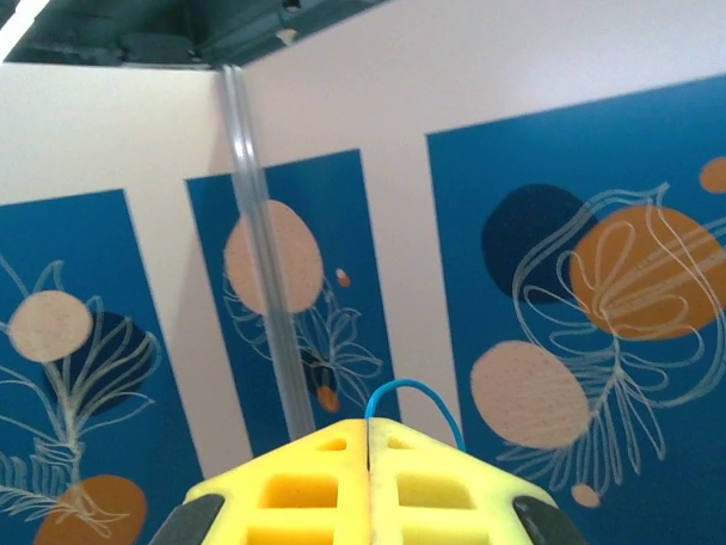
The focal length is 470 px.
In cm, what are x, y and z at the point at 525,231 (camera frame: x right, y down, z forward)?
(21.3, -5.4, 61.2)

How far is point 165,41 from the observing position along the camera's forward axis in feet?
13.707

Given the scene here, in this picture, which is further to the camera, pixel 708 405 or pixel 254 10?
pixel 254 10

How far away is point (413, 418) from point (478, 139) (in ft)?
1.616

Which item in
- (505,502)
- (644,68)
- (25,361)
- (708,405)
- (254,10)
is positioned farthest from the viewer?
(254,10)

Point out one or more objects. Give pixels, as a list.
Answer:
- blue cable (404, 383)

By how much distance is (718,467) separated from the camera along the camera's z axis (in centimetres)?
53.7

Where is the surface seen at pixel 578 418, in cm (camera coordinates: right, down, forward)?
(29.2, 19.8, 63.1)

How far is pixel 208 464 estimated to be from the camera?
875mm

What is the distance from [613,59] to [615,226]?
182mm

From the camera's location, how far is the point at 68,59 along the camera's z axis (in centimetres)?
367.9

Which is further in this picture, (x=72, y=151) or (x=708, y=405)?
(x=72, y=151)

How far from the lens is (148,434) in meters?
0.788

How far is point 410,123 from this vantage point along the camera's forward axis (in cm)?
68.1

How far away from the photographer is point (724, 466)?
20.95 inches

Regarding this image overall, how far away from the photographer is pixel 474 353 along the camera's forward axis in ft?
2.336

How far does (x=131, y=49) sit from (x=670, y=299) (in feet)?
15.125

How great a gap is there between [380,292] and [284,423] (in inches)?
16.34
